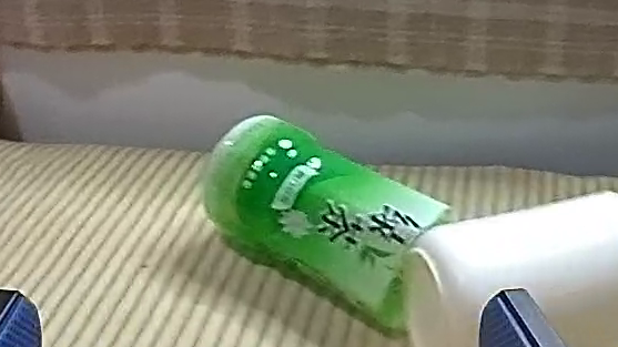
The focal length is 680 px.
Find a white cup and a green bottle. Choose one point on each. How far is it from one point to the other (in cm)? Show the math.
White cup: pixel (585, 257), depth ≈ 24.0 cm
Green bottle: pixel (307, 212), depth ≈ 30.6 cm
Gap across the image ≈ 10.5 cm
Depth gap = 30.6 − 24.0 = 6.6 cm
Straight-line distance = √(gap across the image² + depth gap²) = √(10.5² + 6.6²) = 12.4 cm
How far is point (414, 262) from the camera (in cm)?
26.6
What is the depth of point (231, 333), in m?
0.30
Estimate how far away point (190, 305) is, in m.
0.32
